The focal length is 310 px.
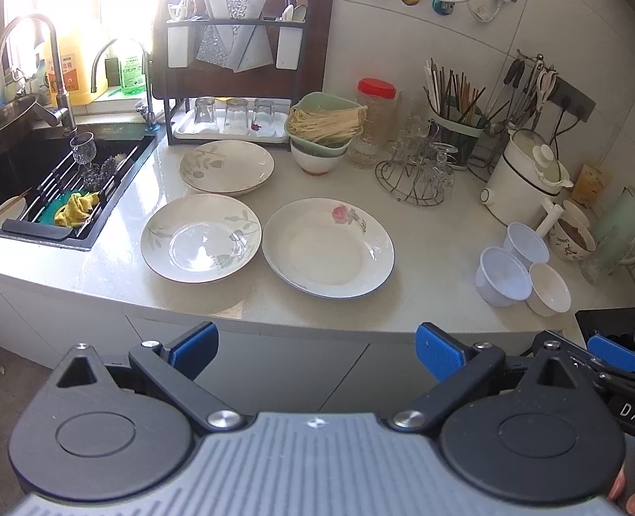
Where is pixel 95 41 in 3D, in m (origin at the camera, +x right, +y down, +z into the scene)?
(-0.626, -0.605, 0.557)

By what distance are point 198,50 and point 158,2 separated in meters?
0.146

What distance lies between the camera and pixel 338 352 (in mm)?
505

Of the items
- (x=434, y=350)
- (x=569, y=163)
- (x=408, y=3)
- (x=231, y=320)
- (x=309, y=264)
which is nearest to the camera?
(x=434, y=350)

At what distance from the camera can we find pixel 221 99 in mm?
635

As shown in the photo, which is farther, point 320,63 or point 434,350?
point 320,63

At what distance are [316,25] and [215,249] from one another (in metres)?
0.520

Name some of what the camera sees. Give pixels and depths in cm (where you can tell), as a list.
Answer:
- yellow cloth (76, 203): 52.8 cm
- glass (82, 147)

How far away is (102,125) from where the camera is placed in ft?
2.186

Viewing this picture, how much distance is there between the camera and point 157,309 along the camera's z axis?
38.6 centimetres

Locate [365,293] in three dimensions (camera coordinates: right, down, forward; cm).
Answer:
(6.3, 4.8, 41.8)

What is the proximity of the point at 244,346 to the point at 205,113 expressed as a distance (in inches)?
20.80

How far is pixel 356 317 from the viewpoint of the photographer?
430 mm

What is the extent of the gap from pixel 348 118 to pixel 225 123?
0.316 metres

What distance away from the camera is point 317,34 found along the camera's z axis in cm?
56.4

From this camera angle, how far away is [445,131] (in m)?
0.682

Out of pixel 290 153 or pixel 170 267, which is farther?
pixel 290 153

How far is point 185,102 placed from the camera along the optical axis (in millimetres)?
652
